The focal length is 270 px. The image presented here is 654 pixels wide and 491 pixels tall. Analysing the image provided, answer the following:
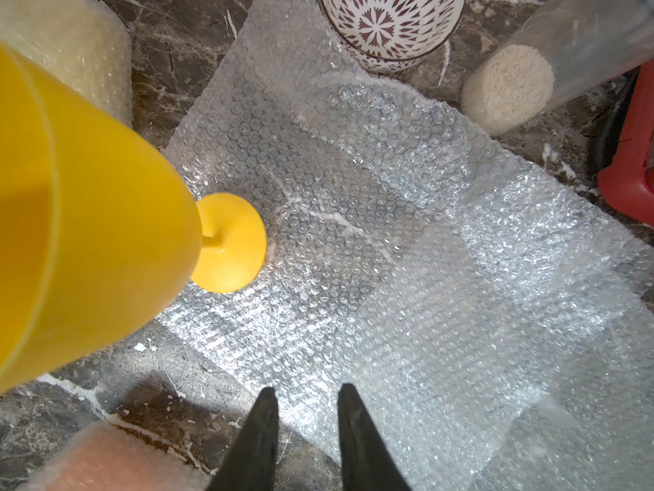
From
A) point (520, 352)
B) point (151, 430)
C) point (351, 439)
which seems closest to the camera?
point (351, 439)

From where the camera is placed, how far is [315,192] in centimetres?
26.3

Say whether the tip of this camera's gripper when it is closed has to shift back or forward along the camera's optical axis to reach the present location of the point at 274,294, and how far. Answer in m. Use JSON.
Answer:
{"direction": "forward", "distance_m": 0.162}

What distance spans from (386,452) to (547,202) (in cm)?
27.8

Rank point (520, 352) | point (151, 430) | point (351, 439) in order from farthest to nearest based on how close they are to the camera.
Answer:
point (520, 352) → point (151, 430) → point (351, 439)

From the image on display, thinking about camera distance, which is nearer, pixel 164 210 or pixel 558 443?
pixel 164 210

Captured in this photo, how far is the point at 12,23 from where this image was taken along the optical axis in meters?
0.15

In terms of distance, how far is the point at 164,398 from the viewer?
0.812 feet

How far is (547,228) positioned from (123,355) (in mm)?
405

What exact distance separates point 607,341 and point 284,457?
1.067 ft

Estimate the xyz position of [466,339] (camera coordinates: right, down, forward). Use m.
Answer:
(0.133, 0.084, 0.274)

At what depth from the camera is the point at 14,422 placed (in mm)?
232

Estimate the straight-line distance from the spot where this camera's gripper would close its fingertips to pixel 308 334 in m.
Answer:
0.17

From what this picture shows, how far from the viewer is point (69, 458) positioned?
184mm

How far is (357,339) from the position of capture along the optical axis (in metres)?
0.26

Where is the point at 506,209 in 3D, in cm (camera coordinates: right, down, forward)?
(16.2, -3.1, 26.4)

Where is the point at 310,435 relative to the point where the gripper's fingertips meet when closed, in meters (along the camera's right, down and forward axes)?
(-0.009, 0.113, 0.160)

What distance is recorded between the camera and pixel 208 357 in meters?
0.25

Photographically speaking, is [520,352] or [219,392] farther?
[520,352]

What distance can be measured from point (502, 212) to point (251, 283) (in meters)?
0.24

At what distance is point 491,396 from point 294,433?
0.19 metres

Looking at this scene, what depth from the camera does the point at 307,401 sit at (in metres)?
0.26

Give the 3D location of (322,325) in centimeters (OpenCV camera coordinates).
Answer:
(-0.5, 7.1, 26.0)

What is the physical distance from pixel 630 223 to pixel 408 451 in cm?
30.7

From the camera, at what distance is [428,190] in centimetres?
26.4

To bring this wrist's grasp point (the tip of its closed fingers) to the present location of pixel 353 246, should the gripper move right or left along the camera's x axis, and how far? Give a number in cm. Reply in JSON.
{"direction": "right", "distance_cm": 3.1}
